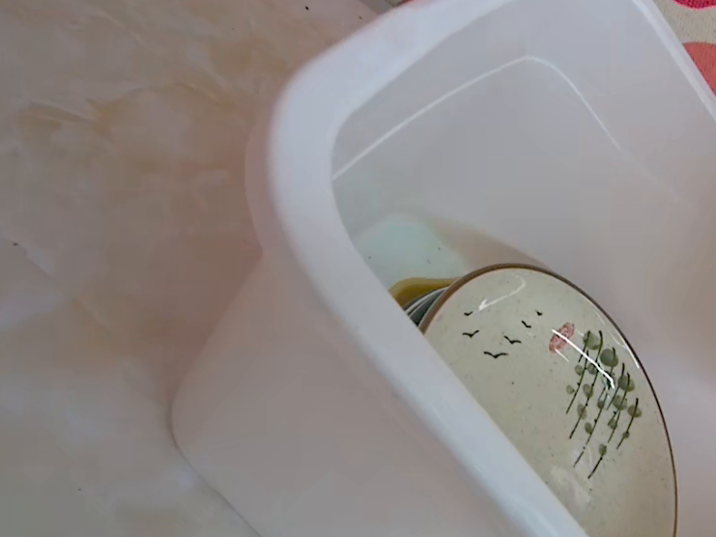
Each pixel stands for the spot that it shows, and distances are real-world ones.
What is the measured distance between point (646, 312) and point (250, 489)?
22.7 centimetres

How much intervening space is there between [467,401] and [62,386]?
0.19m

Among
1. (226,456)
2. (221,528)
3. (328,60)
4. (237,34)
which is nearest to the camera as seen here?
(328,60)

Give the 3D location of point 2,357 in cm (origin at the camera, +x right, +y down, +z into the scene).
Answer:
(-11.9, 3.2, 28.4)

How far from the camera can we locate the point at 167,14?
0.38 m

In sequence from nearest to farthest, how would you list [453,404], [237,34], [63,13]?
[453,404] < [63,13] < [237,34]

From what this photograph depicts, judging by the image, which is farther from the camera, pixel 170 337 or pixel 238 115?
pixel 238 115

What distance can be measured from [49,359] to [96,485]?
4.8cm

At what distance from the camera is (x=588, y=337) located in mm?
320

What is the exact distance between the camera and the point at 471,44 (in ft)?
0.72

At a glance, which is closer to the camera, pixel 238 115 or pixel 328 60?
pixel 328 60

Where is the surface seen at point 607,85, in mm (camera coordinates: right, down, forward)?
(118, -83, 296)

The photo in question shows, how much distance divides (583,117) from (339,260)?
0.697ft

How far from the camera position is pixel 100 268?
31.3 centimetres

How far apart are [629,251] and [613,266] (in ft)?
0.05

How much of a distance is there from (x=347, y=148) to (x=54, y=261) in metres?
0.18

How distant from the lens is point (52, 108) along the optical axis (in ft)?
1.10

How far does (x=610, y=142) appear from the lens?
1.014 feet

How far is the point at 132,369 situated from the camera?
30.0 centimetres

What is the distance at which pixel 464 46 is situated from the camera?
21.5 cm

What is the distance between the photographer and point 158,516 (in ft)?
0.92

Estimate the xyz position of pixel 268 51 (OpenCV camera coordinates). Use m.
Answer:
(-0.042, -0.111, 0.404)

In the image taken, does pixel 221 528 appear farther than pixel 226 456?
Yes
